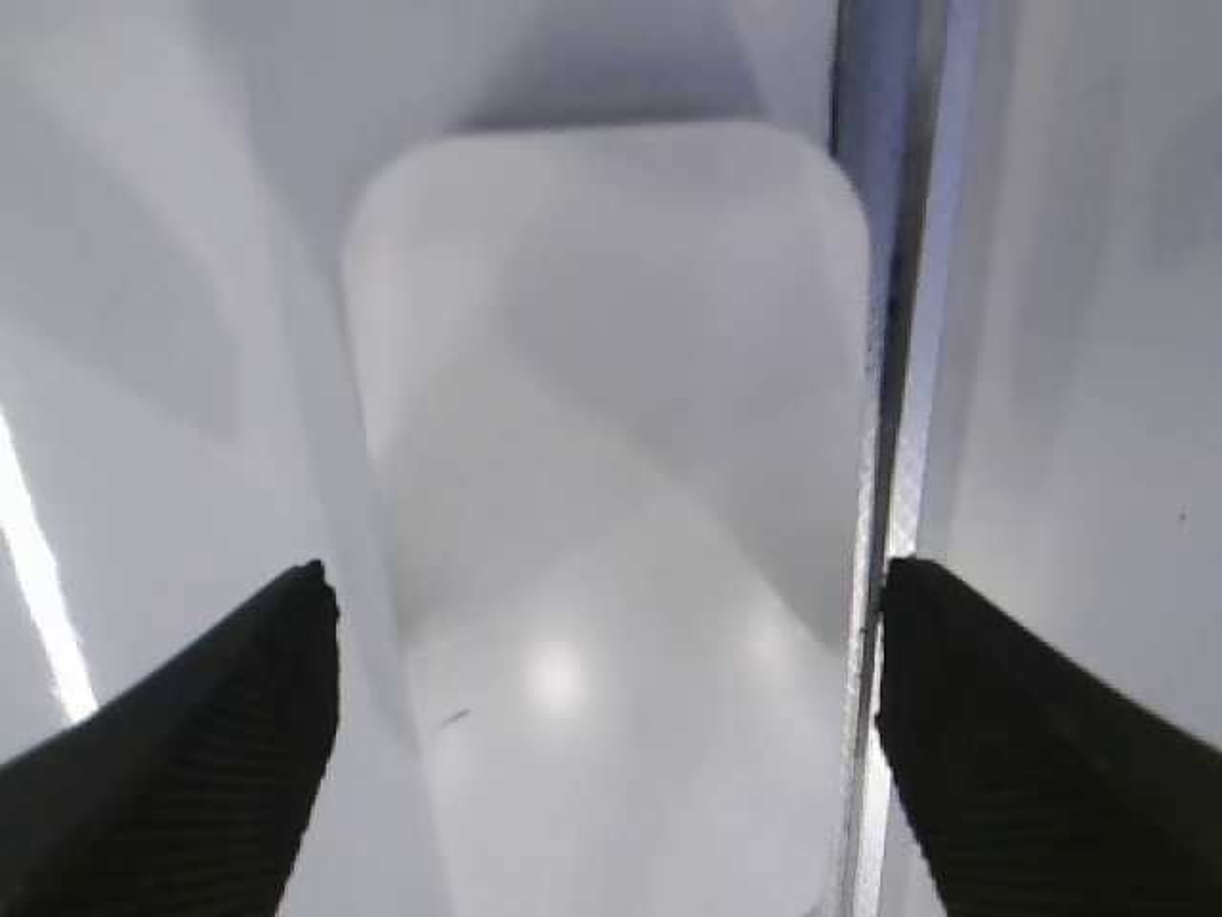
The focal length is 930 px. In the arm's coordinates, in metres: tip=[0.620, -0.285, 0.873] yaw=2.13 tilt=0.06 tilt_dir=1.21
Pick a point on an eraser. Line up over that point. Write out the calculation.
Eraser: pixel (611, 480)
Going straight down, the gripper lands at: (601, 558)
Offset right in the image ≈ 0.002 m
Offset up in the image ≈ 0.013 m
Image right, in the arm's axes = (cos(yaw), sin(yaw)) = (cos(2.13), sin(2.13)) = (-0.531, 0.848)
Image up, in the arm's axes = (-sin(yaw), cos(yaw)) = (-0.848, -0.531)
Move = offset right · image right + offset up · image up = 0.002 · (-0.531, 0.848) + 0.013 · (-0.848, -0.531) = (-0.012, -0.005) m
Goal = tip + move = (0.620, -0.285) + (-0.012, -0.005) = (0.608, -0.290) m
Length of the move = √((-0.012)² + (-0.005)²) = 0.013 m
Lined up before moving (within 0.02 m)? 0.013 < 0.02, so yes
